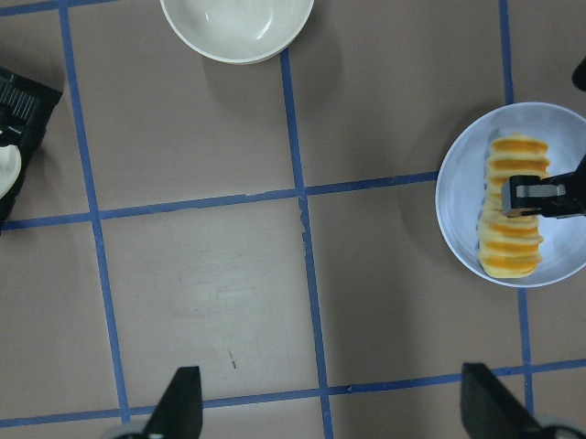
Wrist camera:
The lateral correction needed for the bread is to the right.
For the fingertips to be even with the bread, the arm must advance 0.284 m.
